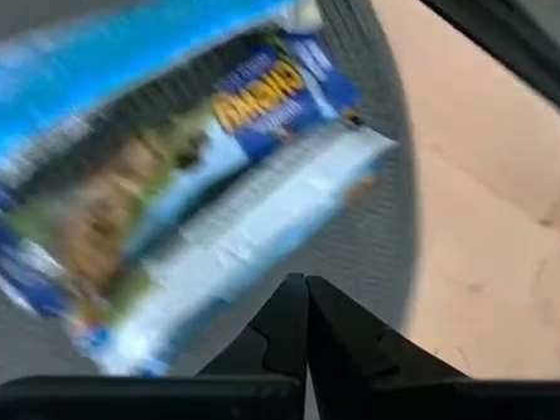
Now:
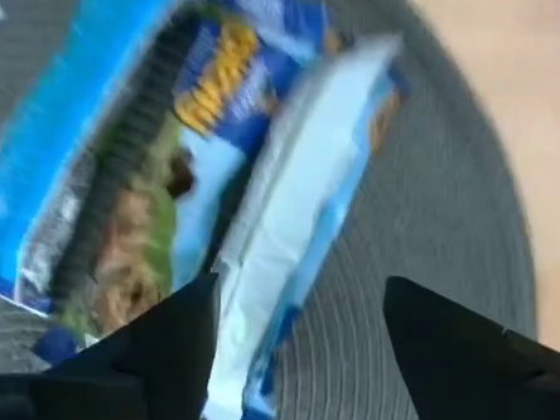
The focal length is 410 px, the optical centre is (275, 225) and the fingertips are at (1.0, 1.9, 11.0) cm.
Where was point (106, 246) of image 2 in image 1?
[95, 178]
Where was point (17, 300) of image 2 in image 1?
out of view
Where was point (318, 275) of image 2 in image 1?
[255, 282]
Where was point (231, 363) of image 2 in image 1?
[148, 322]
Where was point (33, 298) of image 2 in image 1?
out of view
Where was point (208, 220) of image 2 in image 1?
[192, 196]
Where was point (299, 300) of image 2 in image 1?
[231, 294]
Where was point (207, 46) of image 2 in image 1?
[262, 67]
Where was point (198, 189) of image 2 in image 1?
[200, 170]
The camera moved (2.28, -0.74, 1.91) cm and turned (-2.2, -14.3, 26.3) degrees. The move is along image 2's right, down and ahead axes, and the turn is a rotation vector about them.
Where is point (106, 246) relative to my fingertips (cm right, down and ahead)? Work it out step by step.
Match in image 1: (95, 178)
Lens distortion: small
Without the rotation = (95, 178) rotated by (2.2, 14.3, -26.3) degrees = (198, 223)
Shift in x = 198 − 106 = 92 px
Pixels from centre = 198 − 275 = -77 px
Depth = (focal length × move right − pixels from centre × move ahead) ÷ shift = (410 × 2.28 − (-77) × 1.91) ÷ 92 = (934.8 − (-147.07)) ÷ 92 = 1081.87 ÷ 92 = 11.8 cm
Right of the camera = (x − centre x) × depth ÷ focal length = (106 − 275) × 11.8 ÷ 410 = -4.9 cm
Down from the camera = (y − centre y) × depth ÷ focal length = (246 − 225) × 11.8 ÷ 410 = 0.6 cm
From the fingertips = (right, down, depth) − fingertips = (-4.9, 0.6, 11.8) − (1.0, 1.9, 11.0) = (-5.9, -1.3, 0.8) cm
If I closed now, would that point be between the fingertips? no
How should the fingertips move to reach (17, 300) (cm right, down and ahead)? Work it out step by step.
Match in image 1: out of view, so can't triangulate
Estimated depth ≈ 12.9 cm
Right of the camera = (x − centre x) × depth ÷ focal length = (17 − 275) × 12.9 ÷ 410 = -8.1 cm
Down from the camera = (y − centre y) × depth ÷ focal length = (300 − 225) × 12.9 ÷ 410 = 2.4 cm
From the fingertips = (right, down, depth) − fingertips = (-8.1, 2.4, 12.9) − (1.0, 1.9, 11.0) = (-9.1, 0.5, 1.9) cm
If I closed now, would that point be between the fingertips? no
